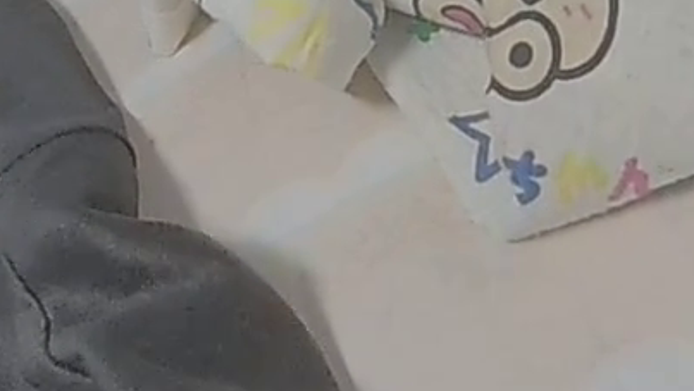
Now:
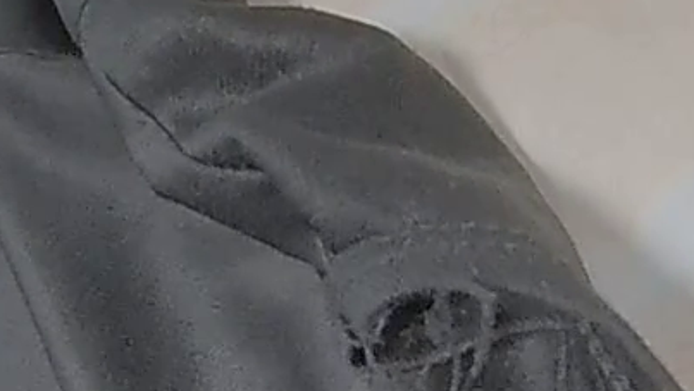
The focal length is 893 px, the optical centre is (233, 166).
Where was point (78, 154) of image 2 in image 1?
out of view
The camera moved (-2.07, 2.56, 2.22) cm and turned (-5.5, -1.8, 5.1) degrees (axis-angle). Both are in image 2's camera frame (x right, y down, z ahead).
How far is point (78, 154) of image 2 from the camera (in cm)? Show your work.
Same point in image 1: out of view, so can't triangulate
Depth ≈ 22.4 cm
